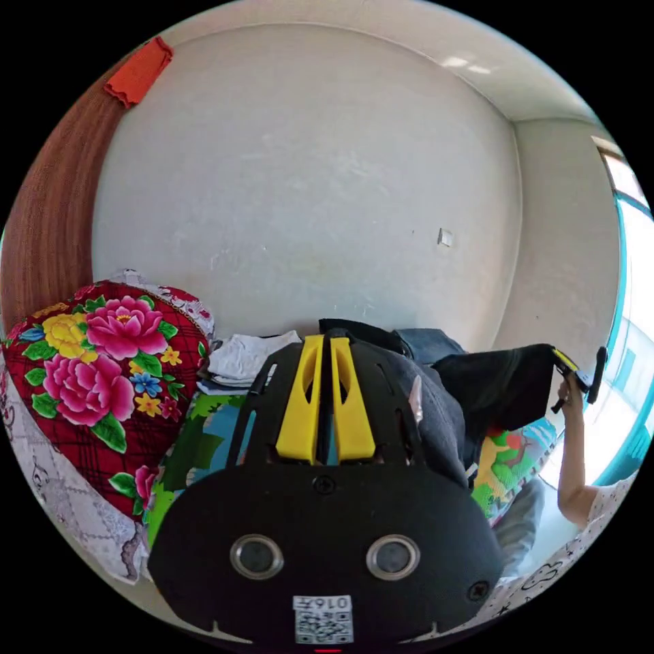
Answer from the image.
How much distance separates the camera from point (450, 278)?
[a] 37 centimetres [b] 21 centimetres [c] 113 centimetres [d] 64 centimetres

c

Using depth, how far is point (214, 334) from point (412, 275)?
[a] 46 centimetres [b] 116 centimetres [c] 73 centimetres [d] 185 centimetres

b

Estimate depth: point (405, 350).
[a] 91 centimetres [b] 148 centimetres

a

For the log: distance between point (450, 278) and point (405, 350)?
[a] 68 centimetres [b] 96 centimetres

a

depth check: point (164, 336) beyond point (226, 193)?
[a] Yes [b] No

b

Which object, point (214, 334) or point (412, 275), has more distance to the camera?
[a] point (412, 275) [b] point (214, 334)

a

